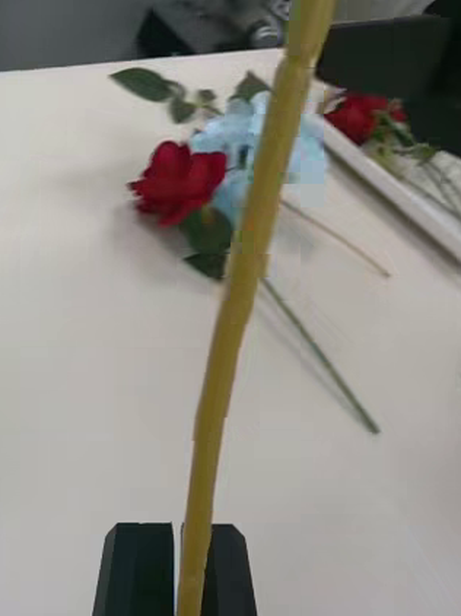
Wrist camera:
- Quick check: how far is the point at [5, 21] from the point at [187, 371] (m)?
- About 2.123 m apart.
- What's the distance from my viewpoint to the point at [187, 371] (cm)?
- Roughly 44.1 cm from the viewpoint.
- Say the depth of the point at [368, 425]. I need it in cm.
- Estimated at 51.4 cm.
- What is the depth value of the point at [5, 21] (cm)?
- About 202.7 cm.
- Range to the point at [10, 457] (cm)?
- 33.0 cm from the camera.
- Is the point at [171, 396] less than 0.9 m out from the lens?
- Yes.
